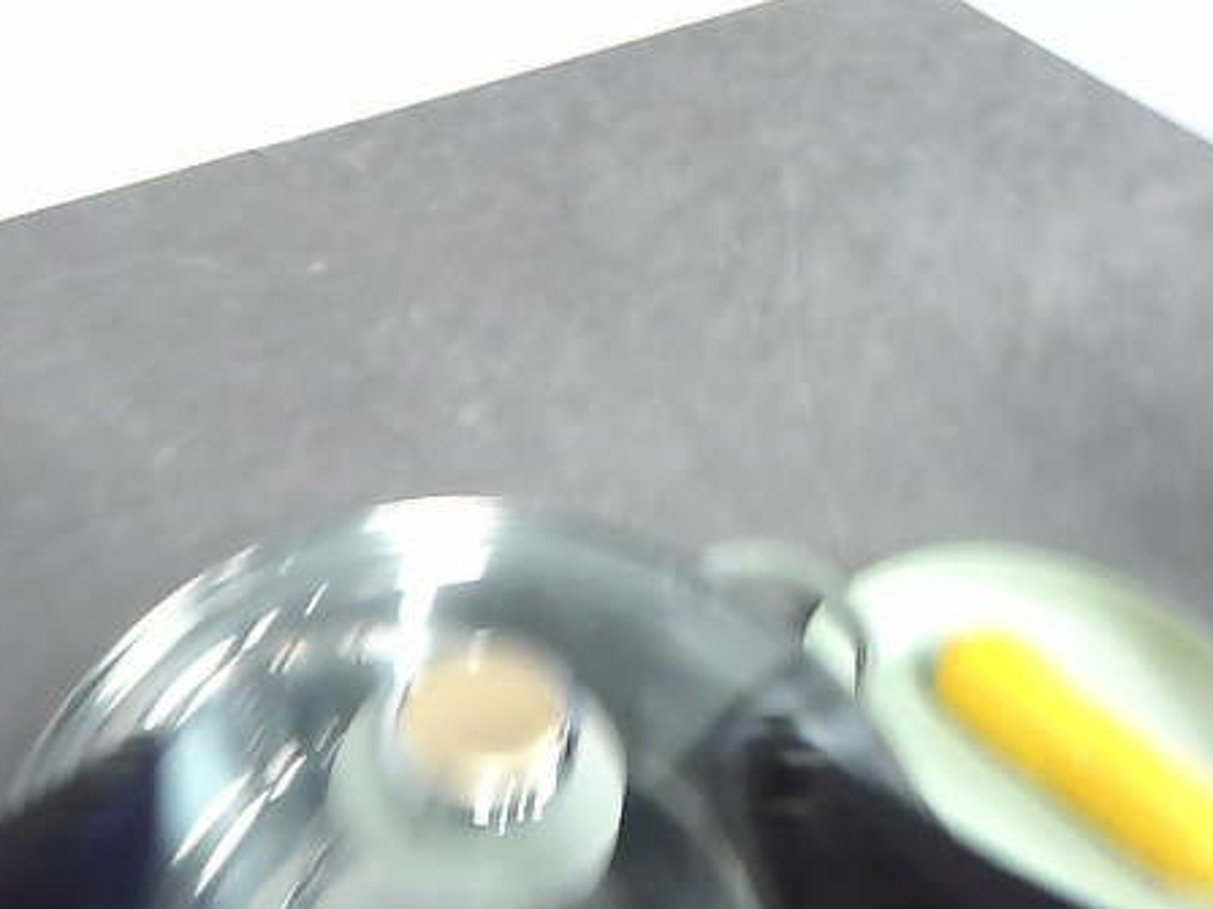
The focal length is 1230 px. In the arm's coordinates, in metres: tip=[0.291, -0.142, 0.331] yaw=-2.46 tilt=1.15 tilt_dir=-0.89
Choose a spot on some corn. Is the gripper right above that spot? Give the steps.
Corn: at (1176, 818)
Spot straight below the gripper: below the image
Error right in the image ≈ 0.262 m
Error up in the image ≈ 0.170 m
Image right, in the arm's axes = (cos(yaw), sin(yaw)) = (cos(-2.46), sin(-2.46)) = (-0.777, -0.630)
Image up, in the arm's axes = (-sin(yaw), cos(yaw)) = (0.630, -0.777)
Move = error right × image right + error up × image up = 0.262 × (-0.777, -0.630) + 0.170 × (0.630, -0.777) = (-0.096, -0.297) m
New position = tip + move = (0.291, -0.142) + (-0.096, -0.297) = (0.195, -0.439) m
Distance to move = √((-0.096)² + (-0.297)²) = 0.312 m
Lined up (within 0.02 m)? 0.312 ≥ 0.02, so no
